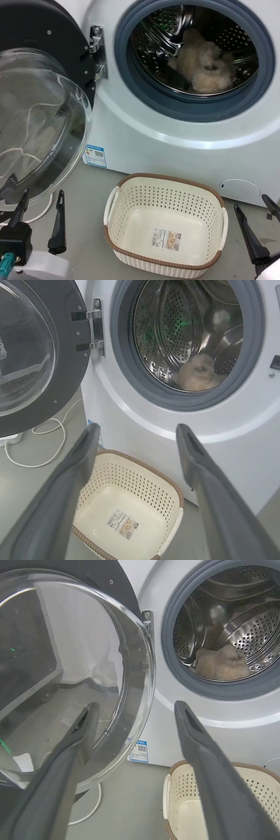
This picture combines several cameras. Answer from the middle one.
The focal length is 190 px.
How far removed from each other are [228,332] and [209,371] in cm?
23.7

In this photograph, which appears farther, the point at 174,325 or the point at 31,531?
the point at 174,325

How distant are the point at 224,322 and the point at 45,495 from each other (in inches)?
29.99

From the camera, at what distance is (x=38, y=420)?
0.509 meters

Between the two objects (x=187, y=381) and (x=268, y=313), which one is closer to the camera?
(x=268, y=313)

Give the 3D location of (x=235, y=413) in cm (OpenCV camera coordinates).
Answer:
(19.3, -1.4, 39.3)

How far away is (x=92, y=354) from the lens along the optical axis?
0.545 m

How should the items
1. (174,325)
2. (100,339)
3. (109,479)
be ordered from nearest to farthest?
1. (100,339)
2. (109,479)
3. (174,325)

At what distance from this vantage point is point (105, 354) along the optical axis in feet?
1.732

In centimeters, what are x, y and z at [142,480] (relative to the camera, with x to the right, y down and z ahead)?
(0.8, 18.3, 57.6)

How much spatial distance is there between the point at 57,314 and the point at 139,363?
0.238m

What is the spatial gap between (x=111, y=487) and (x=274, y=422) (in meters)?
0.503

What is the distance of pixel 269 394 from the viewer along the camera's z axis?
339mm

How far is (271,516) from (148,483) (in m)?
0.407

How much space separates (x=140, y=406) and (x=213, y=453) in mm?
229

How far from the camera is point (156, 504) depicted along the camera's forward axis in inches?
22.64

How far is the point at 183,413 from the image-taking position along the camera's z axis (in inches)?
18.58

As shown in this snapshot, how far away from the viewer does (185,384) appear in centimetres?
61.5

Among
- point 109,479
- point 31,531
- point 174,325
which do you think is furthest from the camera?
point 174,325

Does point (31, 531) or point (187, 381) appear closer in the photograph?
point (31, 531)

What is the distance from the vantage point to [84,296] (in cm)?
45.6

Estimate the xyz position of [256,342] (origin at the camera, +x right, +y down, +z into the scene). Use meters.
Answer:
(0.192, -0.128, 0.313)

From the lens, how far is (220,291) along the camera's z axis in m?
0.598
